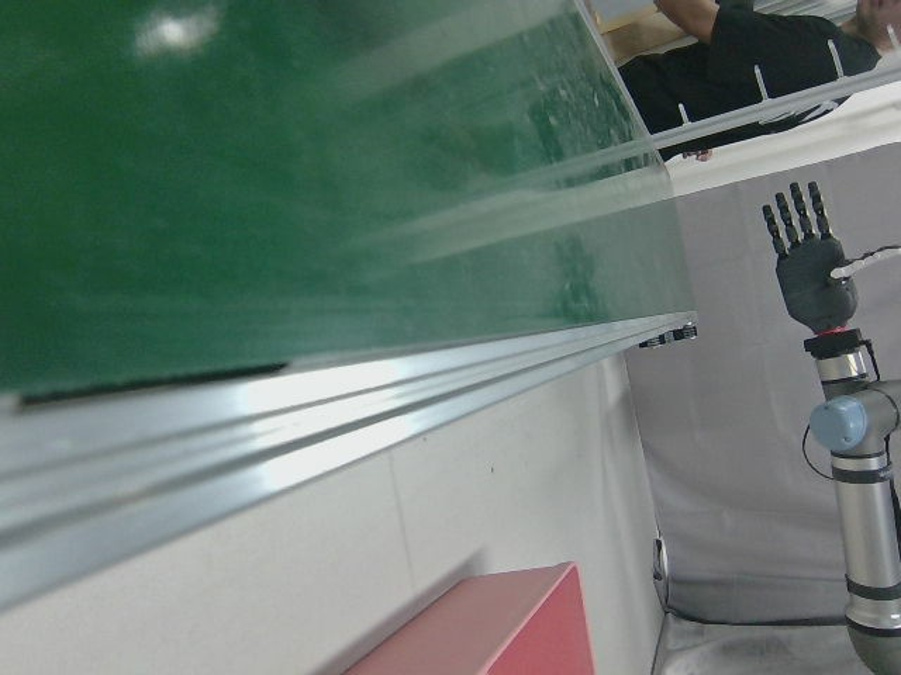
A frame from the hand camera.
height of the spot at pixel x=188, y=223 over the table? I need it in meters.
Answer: 0.201 m
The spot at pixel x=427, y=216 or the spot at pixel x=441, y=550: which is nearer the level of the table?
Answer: the spot at pixel x=441, y=550
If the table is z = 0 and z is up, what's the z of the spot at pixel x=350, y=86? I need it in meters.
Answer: 0.202 m
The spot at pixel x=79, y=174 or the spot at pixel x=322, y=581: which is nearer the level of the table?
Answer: the spot at pixel x=322, y=581
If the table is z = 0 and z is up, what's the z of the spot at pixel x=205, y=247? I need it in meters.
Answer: 0.201 m
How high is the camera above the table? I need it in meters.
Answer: 0.269 m
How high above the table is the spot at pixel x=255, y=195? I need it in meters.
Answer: 0.202 m
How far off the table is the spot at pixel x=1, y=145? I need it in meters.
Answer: 0.200 m
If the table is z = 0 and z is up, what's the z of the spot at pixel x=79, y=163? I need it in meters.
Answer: 0.201 m
